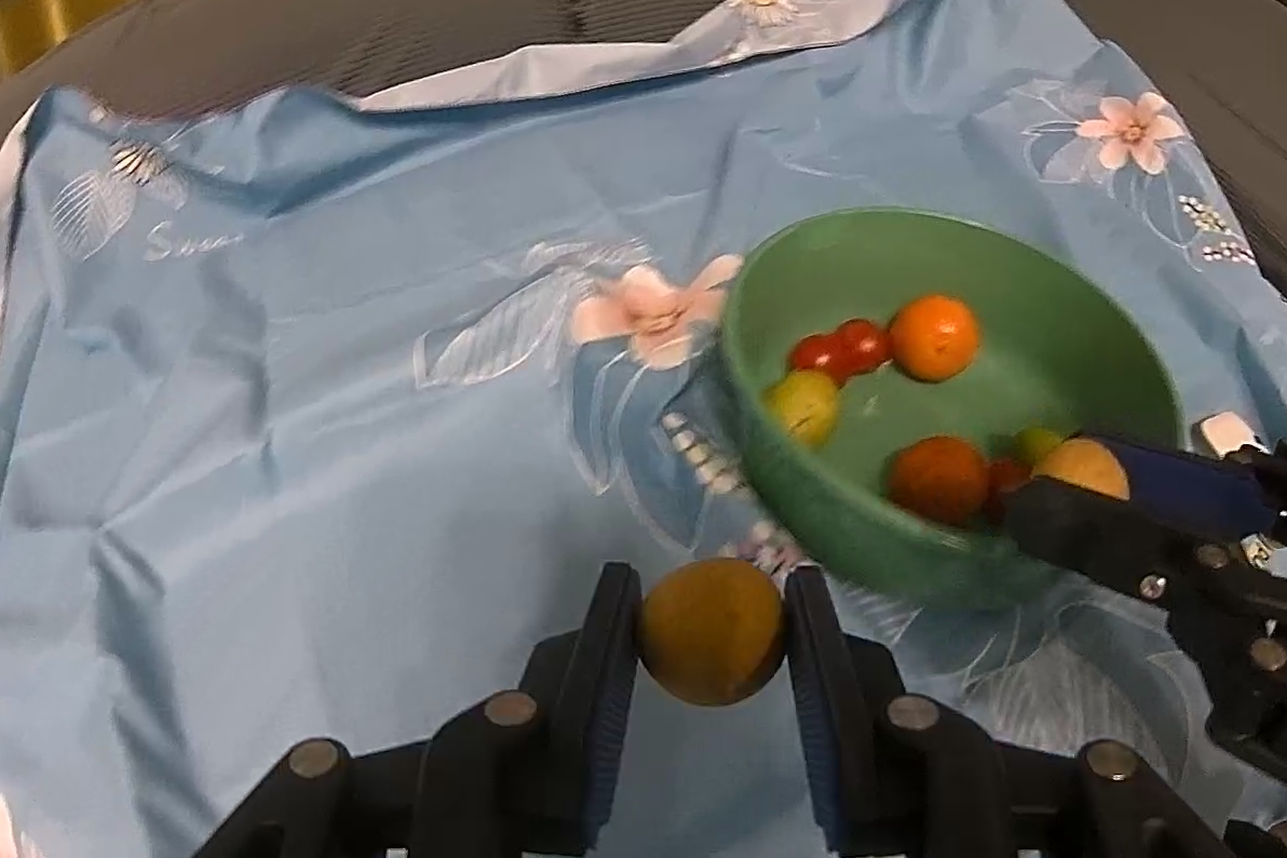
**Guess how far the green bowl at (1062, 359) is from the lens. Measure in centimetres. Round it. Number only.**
32

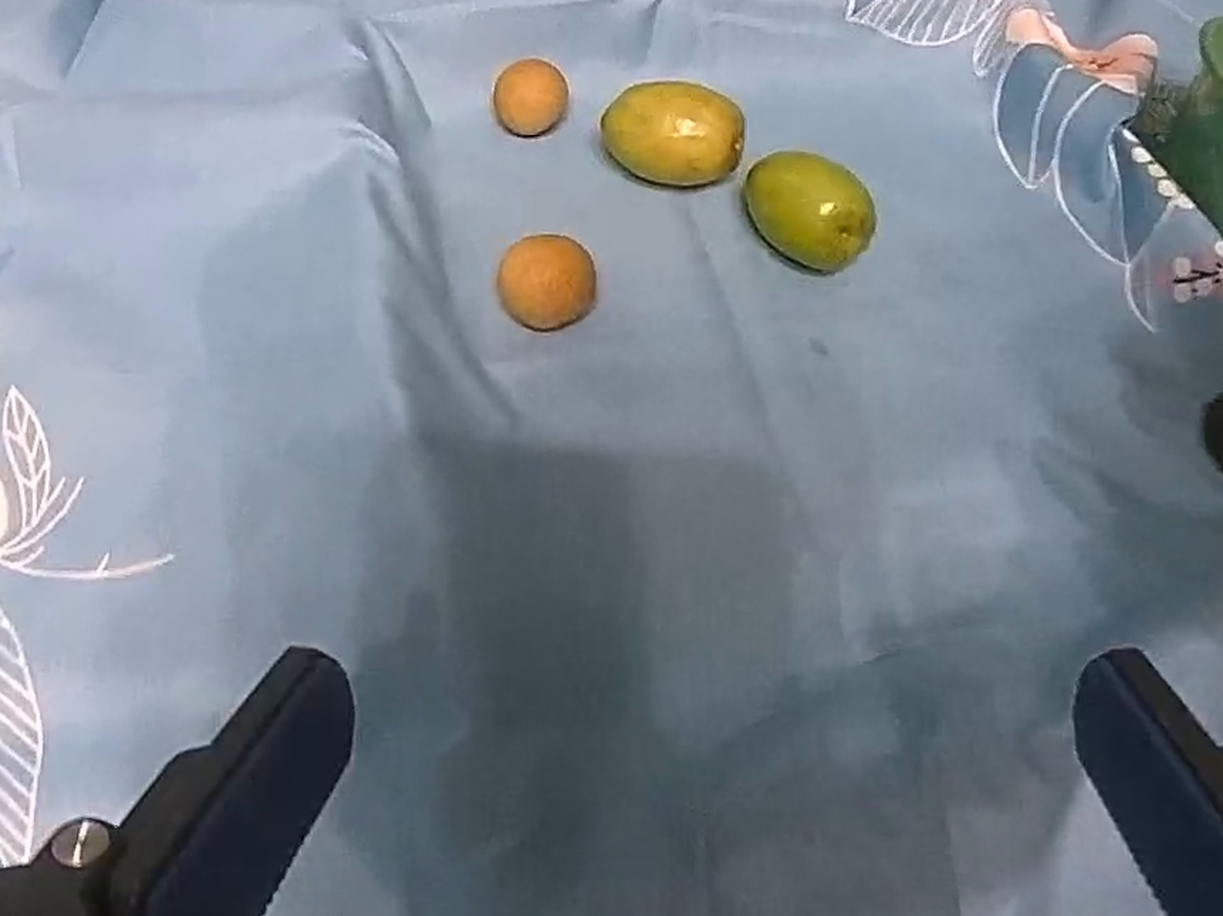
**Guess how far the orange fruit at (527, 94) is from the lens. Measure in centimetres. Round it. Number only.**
27

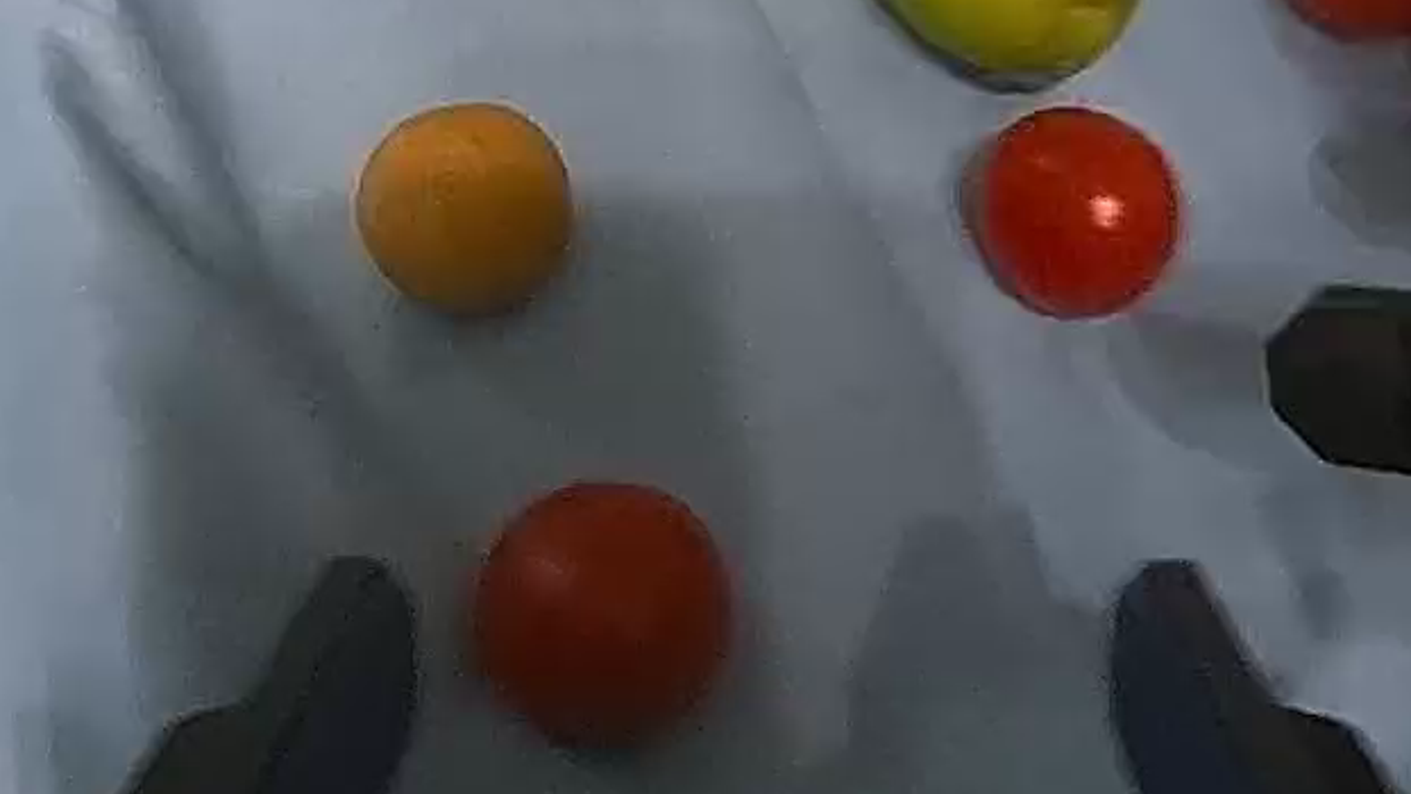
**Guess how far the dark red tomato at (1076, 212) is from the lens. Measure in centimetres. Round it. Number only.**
17

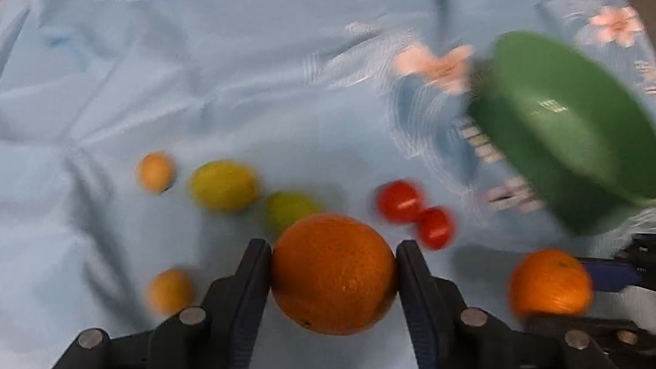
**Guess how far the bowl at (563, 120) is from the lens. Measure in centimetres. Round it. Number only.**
33

